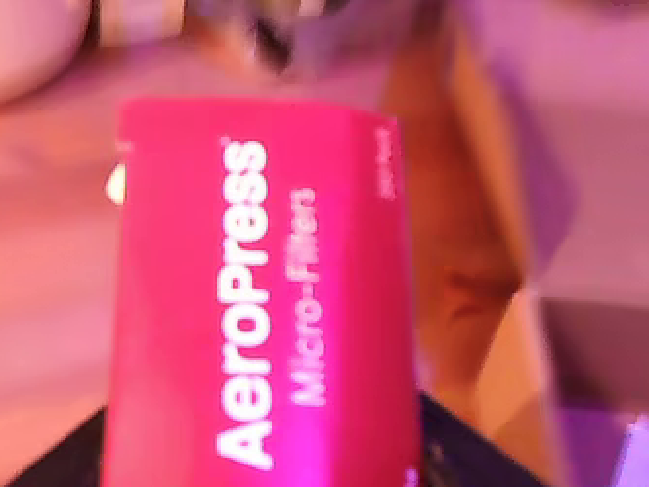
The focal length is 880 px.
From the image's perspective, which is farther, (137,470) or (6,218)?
(6,218)

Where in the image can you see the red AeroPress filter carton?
[262, 360]

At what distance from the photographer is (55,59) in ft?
1.46

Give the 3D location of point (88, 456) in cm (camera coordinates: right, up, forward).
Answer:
(-2.7, -2.5, 10.1)

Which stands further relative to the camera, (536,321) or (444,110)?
(444,110)

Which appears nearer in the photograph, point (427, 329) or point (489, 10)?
point (427, 329)

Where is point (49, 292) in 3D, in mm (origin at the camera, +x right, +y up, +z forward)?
(-120, -22, 377)

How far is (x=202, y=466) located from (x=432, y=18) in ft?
1.55

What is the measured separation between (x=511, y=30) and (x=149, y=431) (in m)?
0.45

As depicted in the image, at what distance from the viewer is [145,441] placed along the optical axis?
9.6 cm

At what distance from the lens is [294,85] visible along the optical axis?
19.61 inches

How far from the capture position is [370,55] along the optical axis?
1.726 ft

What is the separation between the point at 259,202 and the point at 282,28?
0.38 metres

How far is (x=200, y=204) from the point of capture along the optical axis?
0.362ft

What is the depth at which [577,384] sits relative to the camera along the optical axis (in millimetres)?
372

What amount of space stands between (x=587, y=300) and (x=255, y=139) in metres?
0.25

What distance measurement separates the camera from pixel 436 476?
100 millimetres

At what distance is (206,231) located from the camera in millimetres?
108
